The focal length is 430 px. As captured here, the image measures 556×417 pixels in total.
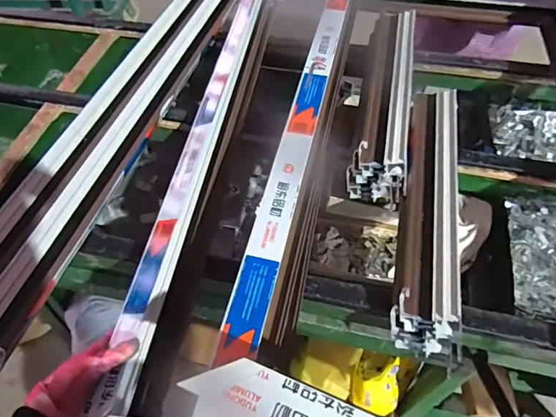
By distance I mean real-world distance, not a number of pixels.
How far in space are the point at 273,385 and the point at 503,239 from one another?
0.706 m

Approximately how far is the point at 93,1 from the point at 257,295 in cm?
226.8

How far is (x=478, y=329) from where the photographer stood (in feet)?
2.089

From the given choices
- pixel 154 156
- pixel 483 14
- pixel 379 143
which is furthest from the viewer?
pixel 483 14

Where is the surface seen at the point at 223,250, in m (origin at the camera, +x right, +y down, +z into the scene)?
(-0.092, 0.070, 0.706)

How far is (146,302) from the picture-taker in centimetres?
56.4

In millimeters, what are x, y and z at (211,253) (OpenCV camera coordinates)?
(-109, 72, 683)

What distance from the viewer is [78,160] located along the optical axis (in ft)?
2.465

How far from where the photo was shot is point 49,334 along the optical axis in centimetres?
149.2

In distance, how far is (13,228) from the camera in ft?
2.204

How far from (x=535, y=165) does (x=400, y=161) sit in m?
0.316

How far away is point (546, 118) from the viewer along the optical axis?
111.7 centimetres

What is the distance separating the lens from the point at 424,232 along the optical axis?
26.72 inches

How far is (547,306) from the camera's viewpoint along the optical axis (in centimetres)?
87.3

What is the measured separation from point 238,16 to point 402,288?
2.417 ft

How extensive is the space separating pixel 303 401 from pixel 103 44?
102.9 cm

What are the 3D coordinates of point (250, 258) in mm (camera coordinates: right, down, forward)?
(-35, 60, 519)

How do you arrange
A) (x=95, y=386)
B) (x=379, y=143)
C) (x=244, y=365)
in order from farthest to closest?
(x=379, y=143) > (x=95, y=386) > (x=244, y=365)

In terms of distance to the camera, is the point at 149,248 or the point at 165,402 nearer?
the point at 165,402

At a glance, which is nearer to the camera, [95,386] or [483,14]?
[95,386]

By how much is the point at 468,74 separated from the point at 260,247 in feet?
2.593

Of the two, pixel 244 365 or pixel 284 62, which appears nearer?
pixel 244 365

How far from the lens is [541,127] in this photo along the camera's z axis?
1.117 m
